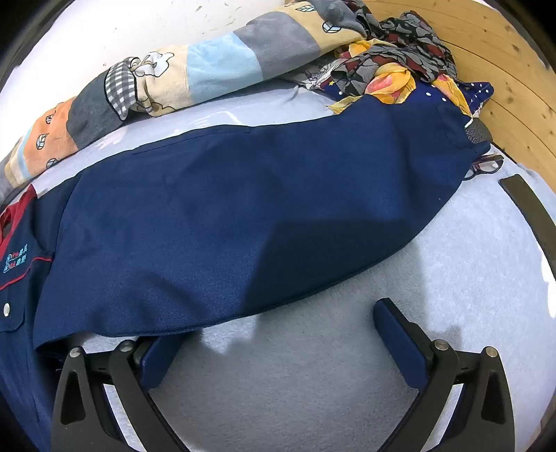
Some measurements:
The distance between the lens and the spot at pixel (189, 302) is 89 millimetres.
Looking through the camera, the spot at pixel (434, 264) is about 115 millimetres away.
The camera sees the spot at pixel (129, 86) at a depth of 231 millimetres.
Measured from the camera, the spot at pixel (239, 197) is 131 millimetres away.
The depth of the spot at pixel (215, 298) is 93 millimetres.
